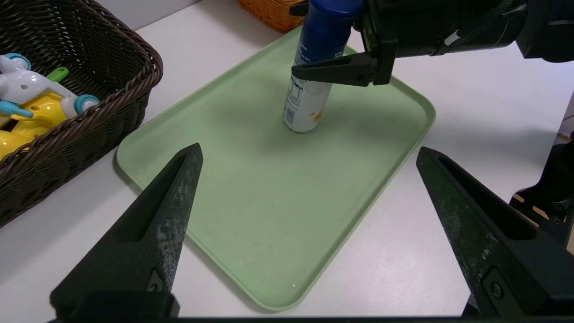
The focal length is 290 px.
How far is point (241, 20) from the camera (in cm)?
49.5
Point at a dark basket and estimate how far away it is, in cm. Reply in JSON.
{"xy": [64, 32], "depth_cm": 34.4}
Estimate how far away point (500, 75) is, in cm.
51.8
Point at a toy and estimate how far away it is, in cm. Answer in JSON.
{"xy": [38, 102], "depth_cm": 28.1}
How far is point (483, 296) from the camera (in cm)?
8.0
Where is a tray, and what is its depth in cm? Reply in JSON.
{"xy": [292, 184], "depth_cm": 35.1}
